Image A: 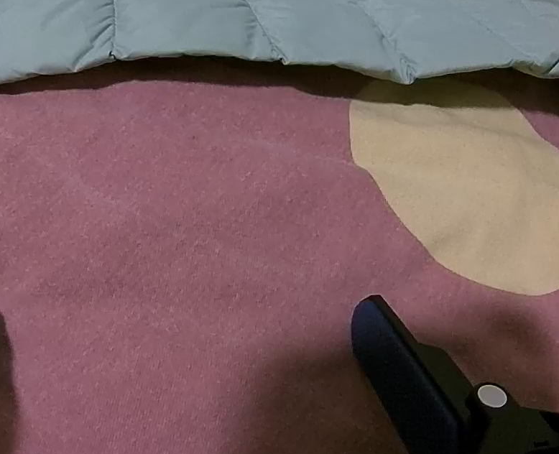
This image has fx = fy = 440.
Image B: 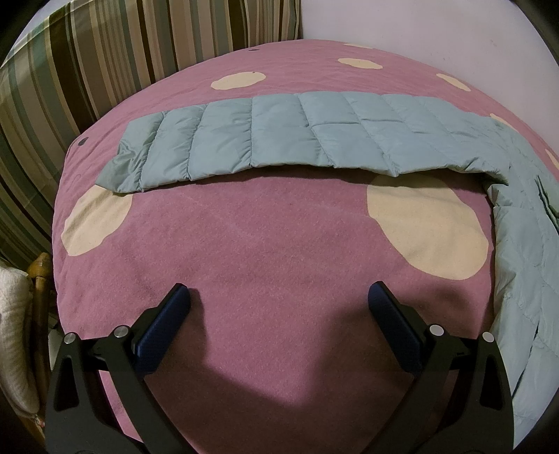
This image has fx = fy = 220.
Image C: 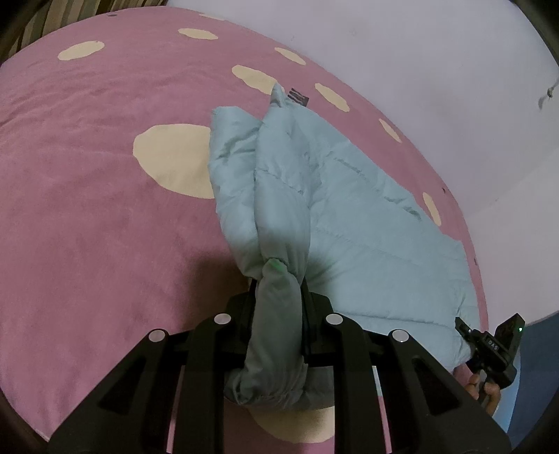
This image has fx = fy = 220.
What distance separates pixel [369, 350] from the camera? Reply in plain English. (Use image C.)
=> Its depth is about 6 centimeters.
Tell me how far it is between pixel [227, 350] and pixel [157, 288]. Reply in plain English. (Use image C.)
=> About 7 centimeters, straight-line.
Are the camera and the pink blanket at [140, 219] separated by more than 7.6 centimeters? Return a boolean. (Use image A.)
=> true
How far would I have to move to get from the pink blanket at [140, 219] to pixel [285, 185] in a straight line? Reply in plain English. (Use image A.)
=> It's about 4 centimeters.
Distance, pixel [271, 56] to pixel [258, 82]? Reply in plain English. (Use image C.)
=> That's roughly 20 centimeters.
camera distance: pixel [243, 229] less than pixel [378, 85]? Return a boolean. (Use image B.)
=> true
